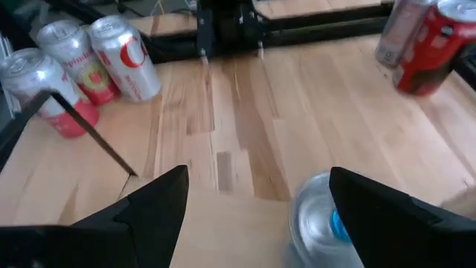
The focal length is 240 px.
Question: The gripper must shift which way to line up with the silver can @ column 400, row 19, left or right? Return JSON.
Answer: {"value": "right"}

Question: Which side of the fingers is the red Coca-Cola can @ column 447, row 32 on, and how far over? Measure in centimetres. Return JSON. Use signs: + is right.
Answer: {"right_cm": 24.0}

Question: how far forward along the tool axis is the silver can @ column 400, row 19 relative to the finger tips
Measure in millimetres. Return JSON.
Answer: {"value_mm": 303}

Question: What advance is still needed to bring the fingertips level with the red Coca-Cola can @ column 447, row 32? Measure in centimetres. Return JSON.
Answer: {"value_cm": 22.2}

